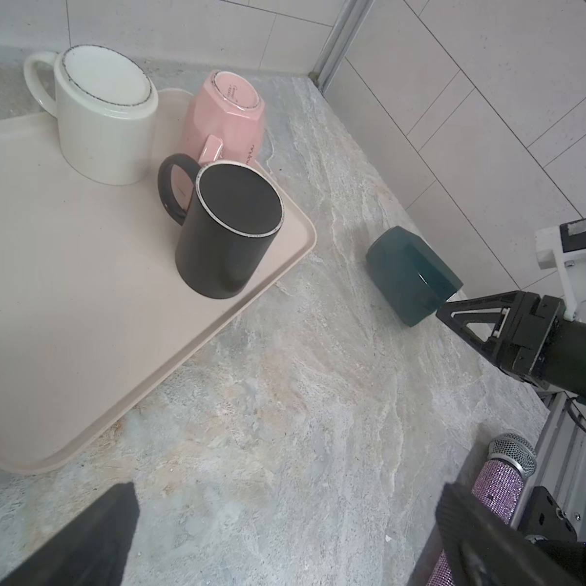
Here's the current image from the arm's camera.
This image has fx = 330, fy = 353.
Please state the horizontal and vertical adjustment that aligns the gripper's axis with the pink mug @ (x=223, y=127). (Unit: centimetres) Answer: Move the gripper 6.2 cm left and 9.1 cm up.
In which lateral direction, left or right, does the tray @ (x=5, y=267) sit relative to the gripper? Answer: I'd say left.
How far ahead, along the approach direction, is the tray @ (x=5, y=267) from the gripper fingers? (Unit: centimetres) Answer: 18.4 cm in the pointing direction.
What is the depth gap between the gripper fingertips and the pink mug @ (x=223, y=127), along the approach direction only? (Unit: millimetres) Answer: Around 280 mm forward.
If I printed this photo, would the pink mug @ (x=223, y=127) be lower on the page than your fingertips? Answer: No.
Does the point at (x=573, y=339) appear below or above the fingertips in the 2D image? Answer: The point at (x=573, y=339) appears above the fingertips in the 2D image.
